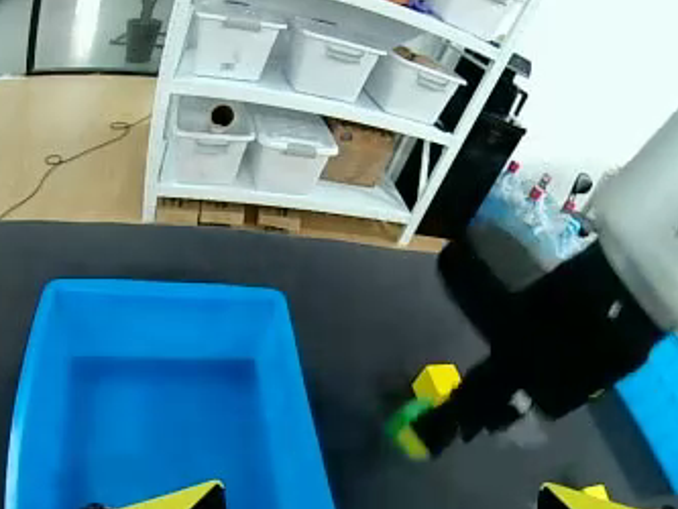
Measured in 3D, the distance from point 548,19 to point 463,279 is 2.270 m.
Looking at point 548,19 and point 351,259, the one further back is point 548,19.
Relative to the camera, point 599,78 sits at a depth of 2.024 m.
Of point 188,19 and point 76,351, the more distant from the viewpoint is point 188,19.
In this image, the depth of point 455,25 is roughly 1.361 m.
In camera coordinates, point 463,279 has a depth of 0.212 m.
